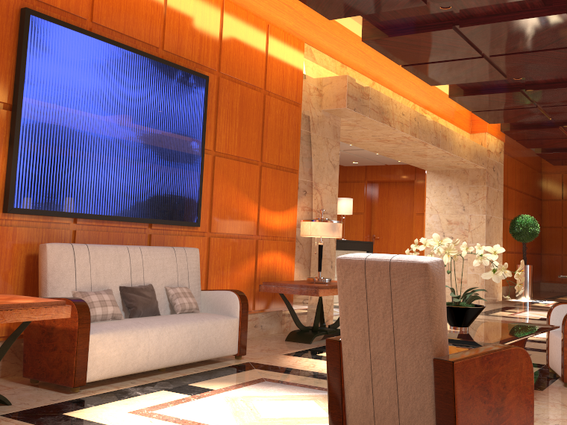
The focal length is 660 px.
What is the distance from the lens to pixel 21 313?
3.79 metres

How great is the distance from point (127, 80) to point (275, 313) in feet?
10.7

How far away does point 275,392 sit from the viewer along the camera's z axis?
4.52m

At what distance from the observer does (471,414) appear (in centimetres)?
256

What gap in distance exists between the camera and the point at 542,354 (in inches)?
261

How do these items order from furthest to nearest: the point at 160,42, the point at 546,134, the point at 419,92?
the point at 546,134
the point at 419,92
the point at 160,42

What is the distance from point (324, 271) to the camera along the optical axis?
848cm

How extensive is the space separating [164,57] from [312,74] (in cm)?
269

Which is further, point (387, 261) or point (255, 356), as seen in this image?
point (255, 356)

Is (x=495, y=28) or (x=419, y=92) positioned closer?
(x=495, y=28)

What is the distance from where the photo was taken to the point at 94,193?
525 cm

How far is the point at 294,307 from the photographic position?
7881mm

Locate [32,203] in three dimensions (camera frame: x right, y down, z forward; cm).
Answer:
(-177, -6, 480)

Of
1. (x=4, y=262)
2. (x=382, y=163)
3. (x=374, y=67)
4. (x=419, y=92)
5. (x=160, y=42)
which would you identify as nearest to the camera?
(x=4, y=262)

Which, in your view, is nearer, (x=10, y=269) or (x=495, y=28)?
(x=10, y=269)

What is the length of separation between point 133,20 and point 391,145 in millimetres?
6091

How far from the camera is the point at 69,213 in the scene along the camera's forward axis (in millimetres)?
5052

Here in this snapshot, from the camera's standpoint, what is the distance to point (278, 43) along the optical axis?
294 inches

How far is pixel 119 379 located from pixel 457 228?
10.0 m

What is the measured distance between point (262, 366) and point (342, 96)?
397cm

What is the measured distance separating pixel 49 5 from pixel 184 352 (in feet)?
9.13

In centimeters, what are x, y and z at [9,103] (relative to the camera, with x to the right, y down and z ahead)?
(-190, -76, 468)

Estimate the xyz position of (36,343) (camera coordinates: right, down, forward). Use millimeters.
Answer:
(-1616, 857, 4497)
